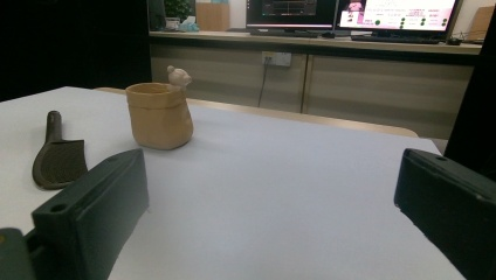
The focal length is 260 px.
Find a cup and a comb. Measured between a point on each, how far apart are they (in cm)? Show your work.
Cup: pixel (159, 114), depth: about 32.5 cm
Comb: pixel (56, 155), depth: about 30.9 cm
Gap in the image plane: about 13.2 cm
Depth gap = 32.5 - 30.9 = 1.6 cm
Straight-line distance = sqrt(gap in the image plane^2 + depth gap^2) = sqrt(13.2^2 + 1.6^2) = 13.3 cm
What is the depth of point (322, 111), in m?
1.529
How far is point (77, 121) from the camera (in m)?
0.436
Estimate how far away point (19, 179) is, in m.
0.281
